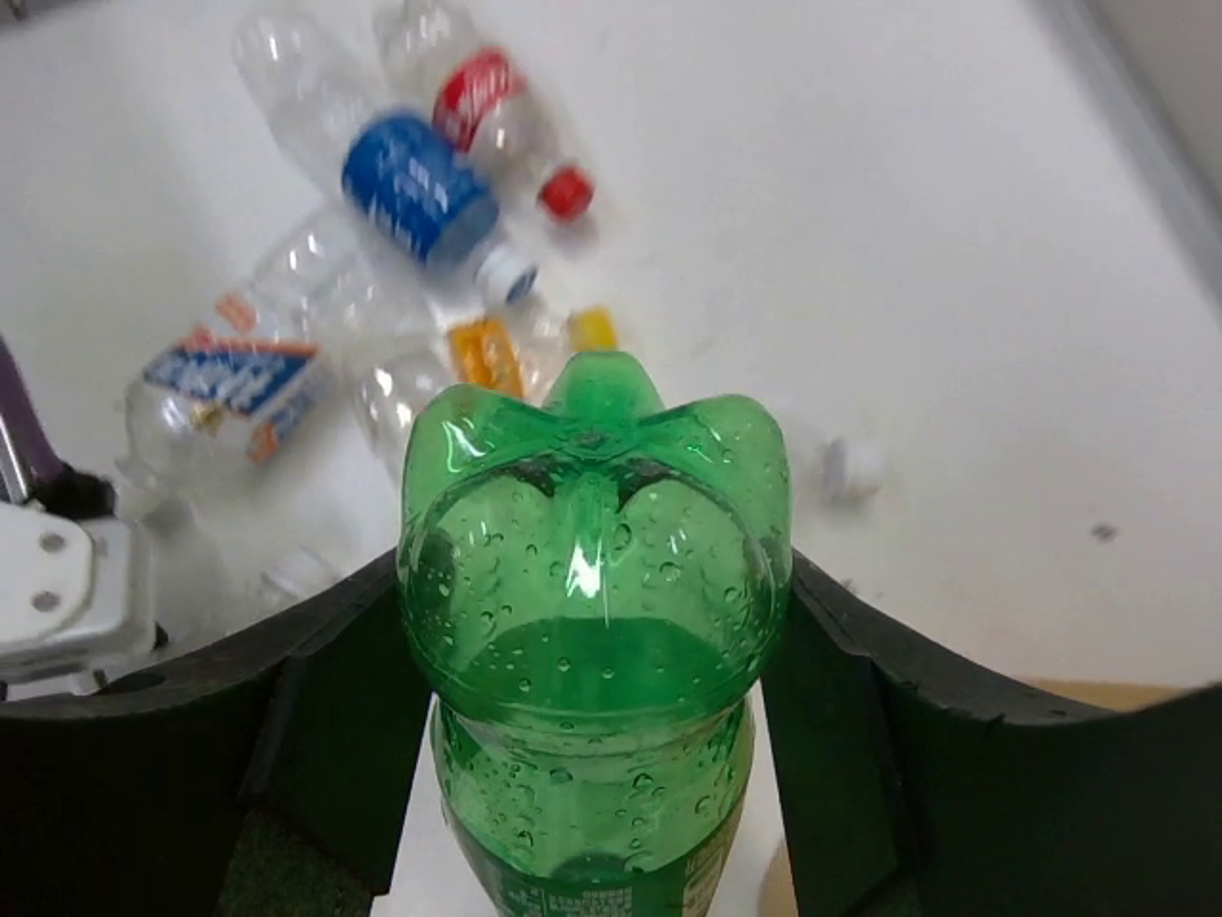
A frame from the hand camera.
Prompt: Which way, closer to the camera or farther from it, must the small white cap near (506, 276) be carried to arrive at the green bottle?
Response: Closer.

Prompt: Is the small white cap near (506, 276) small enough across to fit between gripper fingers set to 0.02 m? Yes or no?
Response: No.

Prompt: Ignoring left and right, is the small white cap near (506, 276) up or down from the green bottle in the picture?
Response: Up.

